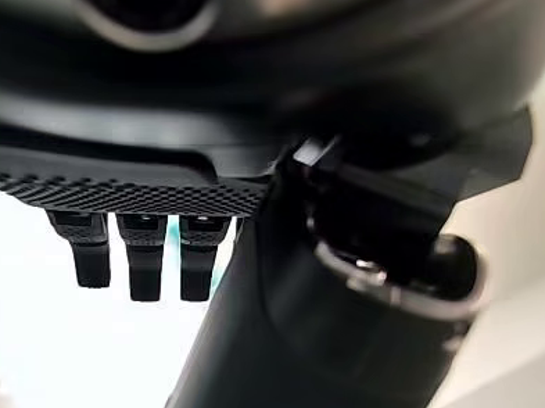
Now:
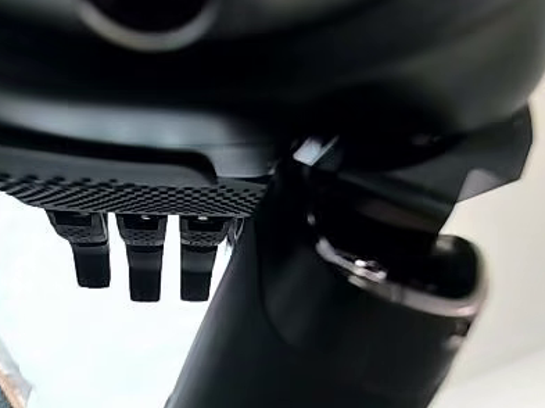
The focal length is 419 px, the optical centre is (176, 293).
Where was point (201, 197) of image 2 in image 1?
on the gripper
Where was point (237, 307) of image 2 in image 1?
on the gripper
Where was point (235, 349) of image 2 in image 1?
on the gripper
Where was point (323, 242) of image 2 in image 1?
on the gripper
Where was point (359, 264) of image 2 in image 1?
on the gripper
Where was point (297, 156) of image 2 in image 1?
on the gripper
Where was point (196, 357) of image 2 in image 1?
on the gripper
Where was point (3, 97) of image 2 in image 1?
on the gripper
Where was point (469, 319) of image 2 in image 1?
on the gripper
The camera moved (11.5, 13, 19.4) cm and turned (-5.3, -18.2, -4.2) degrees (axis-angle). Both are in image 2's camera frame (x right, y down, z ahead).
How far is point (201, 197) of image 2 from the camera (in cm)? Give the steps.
In image 1: it moves with the camera, so can't triangulate
Depth ≈ 8.3 cm
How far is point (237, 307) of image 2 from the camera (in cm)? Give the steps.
In image 1: it moves with the camera, so can't triangulate
Depth ≈ 6.1 cm
